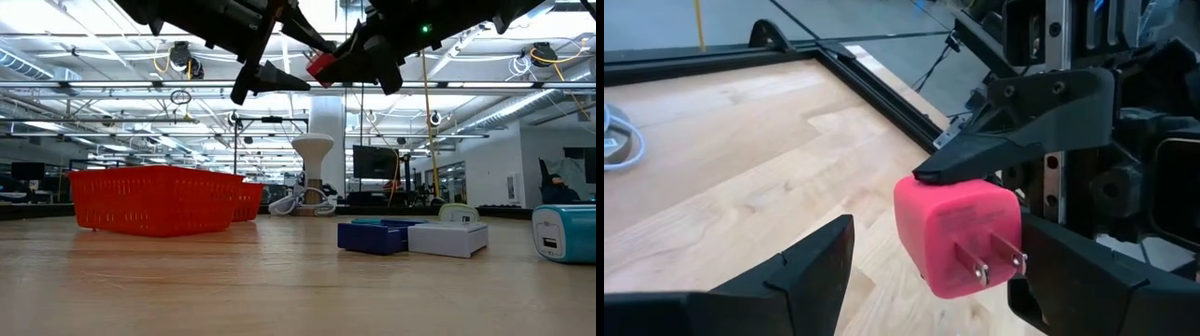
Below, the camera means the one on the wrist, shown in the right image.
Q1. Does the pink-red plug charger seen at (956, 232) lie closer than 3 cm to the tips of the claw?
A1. Yes

